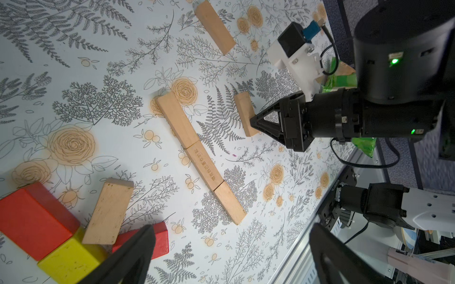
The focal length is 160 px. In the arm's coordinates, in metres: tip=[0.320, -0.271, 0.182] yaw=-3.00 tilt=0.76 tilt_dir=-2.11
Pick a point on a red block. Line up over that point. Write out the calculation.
Red block: pixel (161, 244)
Going straight down, the gripper lands at: (172, 188)
Offset right in the image ≈ -0.016 m
Offset up in the image ≈ -0.058 m
Image right, in the arm's axes = (cos(yaw), sin(yaw)) = (cos(-3.00), sin(-3.00)) = (-0.990, -0.141)
Image up, in the arm's axes = (-sin(yaw), cos(yaw)) = (0.141, -0.990)
Move = offset right * image right + offset up * image up = -0.016 * (-0.990, -0.141) + (-0.058) * (0.141, -0.990) = (0.008, 0.060) m
Goal = tip + move = (0.320, -0.271) + (0.008, 0.060) = (0.328, -0.211) m
Length of the move = sqrt(0.008^2 + 0.060^2) = 0.061 m
Lined up before moving (within 0.02 m)? 0.061 >= 0.02, so no
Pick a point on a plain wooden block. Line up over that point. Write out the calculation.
Plain wooden block: pixel (103, 229)
Going straight down, the gripper lands at: (172, 188)
Offset right in the image ≈ -0.075 m
Offset up in the image ≈ -0.029 m
Image right, in the arm's axes = (cos(yaw), sin(yaw)) = (cos(-3.00), sin(-3.00)) = (-0.990, -0.141)
Image up, in the arm's axes = (-sin(yaw), cos(yaw)) = (0.141, -0.990)
Move = offset right * image right + offset up * image up = -0.075 * (-0.990, -0.141) + (-0.029) * (0.141, -0.990) = (0.070, 0.039) m
Goal = tip + move = (0.320, -0.271) + (0.070, 0.039) = (0.390, -0.232) m
Length of the move = sqrt(0.070^2 + 0.039^2) = 0.080 m
Lined up before moving (within 0.02 m)? 0.080 >= 0.02, so no
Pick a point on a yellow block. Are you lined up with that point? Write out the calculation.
Yellow block: pixel (75, 258)
Going straight down, the gripper lands at: (172, 188)
Offset right in the image ≈ -0.096 m
Offset up in the image ≈ -0.051 m
Image right, in the arm's axes = (cos(yaw), sin(yaw)) = (cos(-3.00), sin(-3.00)) = (-0.990, -0.141)
Image up, in the arm's axes = (-sin(yaw), cos(yaw)) = (0.141, -0.990)
Move = offset right * image right + offset up * image up = -0.096 * (-0.990, -0.141) + (-0.051) * (0.141, -0.990) = (0.088, 0.064) m
Goal = tip + move = (0.320, -0.271) + (0.088, 0.064) = (0.408, -0.207) m
Length of the move = sqrt(0.088^2 + 0.064^2) = 0.109 m
Lined up (within 0.02 m)? 0.109 >= 0.02, so no
